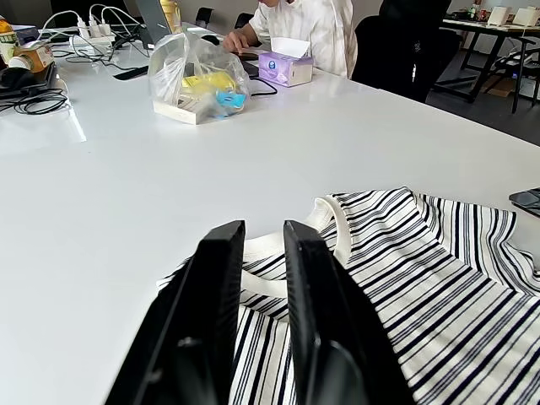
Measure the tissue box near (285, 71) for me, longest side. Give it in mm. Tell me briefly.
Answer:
Maybe 146 mm.
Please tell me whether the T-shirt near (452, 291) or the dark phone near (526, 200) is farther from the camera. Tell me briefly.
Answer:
I think the dark phone.
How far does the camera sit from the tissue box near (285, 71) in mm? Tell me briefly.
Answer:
It's 671 mm away.
